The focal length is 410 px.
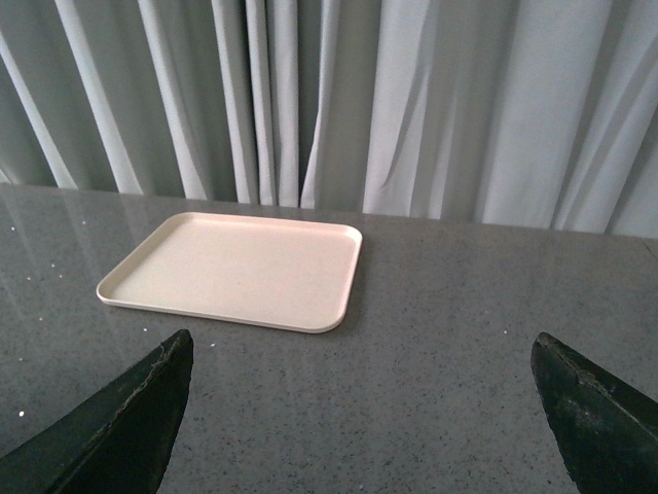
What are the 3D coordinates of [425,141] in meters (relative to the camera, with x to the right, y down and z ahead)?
(0.137, -0.157, 0.584)

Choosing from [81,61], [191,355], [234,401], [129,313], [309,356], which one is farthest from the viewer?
[81,61]

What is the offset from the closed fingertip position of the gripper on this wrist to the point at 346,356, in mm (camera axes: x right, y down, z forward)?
(10, 85, 319)

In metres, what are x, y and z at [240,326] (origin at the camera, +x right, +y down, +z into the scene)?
(-0.100, 0.084, 0.457)

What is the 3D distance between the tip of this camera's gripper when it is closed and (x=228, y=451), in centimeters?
28.6

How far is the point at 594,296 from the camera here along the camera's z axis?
498 mm

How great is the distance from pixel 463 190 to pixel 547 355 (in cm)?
59.3

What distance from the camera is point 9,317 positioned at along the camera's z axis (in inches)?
18.61

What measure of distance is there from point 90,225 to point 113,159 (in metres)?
0.143

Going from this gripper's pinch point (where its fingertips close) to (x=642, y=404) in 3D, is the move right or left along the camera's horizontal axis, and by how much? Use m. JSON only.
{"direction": "right", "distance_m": 0.049}

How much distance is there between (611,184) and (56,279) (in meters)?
0.764

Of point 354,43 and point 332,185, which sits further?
point 332,185

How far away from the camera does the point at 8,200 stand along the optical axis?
748mm

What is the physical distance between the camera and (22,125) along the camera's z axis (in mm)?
759

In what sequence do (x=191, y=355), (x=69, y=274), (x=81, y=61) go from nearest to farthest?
(x=191, y=355)
(x=69, y=274)
(x=81, y=61)

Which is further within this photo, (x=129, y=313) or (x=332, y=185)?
(x=332, y=185)

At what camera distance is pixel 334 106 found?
607mm

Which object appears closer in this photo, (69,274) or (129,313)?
(129,313)

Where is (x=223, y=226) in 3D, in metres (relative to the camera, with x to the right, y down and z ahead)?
(-0.168, -0.039, 0.650)

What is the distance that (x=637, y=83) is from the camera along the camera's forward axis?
48.3 centimetres

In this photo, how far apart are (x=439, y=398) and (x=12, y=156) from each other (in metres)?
0.887

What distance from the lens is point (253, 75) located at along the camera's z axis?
1.936 feet

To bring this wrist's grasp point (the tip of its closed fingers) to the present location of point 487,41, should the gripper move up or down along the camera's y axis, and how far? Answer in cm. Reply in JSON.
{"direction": "up", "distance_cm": 29.2}

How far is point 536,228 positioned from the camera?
0.642 m

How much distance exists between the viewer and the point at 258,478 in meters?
0.314

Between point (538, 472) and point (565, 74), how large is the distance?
1.468ft

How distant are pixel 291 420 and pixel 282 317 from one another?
13.4 cm
